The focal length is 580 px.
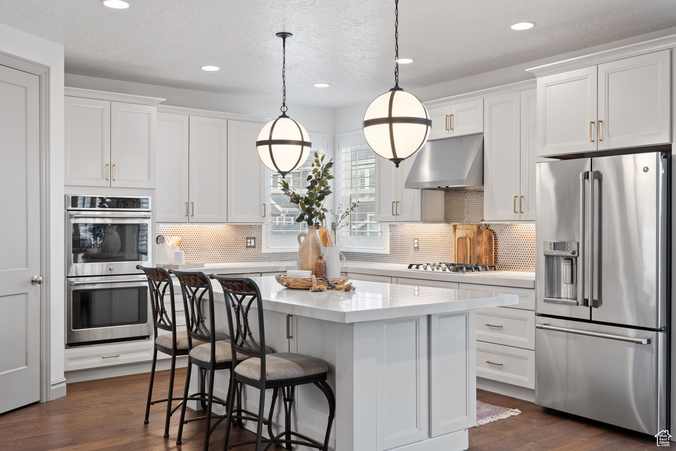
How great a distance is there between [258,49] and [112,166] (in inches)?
65.1

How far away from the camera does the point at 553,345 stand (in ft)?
13.1

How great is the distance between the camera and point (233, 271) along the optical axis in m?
5.49

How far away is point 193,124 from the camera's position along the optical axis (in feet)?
18.7

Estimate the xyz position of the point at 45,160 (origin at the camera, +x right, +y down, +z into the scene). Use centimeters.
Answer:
(-217, -48, 432)

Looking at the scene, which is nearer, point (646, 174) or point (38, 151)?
point (646, 174)

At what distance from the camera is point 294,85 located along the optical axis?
571 cm

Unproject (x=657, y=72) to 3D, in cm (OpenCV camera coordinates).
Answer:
(195, -93, 357)

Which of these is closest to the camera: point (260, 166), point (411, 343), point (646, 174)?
point (411, 343)

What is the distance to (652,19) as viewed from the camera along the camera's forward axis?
3895 millimetres

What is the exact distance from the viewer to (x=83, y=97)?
16.0 ft

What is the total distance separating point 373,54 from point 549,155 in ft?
5.15

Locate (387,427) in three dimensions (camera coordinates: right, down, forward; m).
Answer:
(0.25, 0.99, 2.88)

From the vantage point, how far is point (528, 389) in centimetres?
437

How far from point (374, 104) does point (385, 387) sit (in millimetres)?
1388

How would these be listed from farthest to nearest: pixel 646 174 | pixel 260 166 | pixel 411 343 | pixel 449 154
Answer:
pixel 260 166 → pixel 449 154 → pixel 646 174 → pixel 411 343

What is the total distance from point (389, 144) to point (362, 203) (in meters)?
3.77

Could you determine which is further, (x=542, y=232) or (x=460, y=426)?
(x=542, y=232)

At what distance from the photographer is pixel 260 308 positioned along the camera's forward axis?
108 inches

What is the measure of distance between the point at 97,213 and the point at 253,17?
2.20 metres

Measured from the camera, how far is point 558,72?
161 inches

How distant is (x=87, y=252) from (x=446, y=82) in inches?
142

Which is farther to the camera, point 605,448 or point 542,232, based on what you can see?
point 542,232
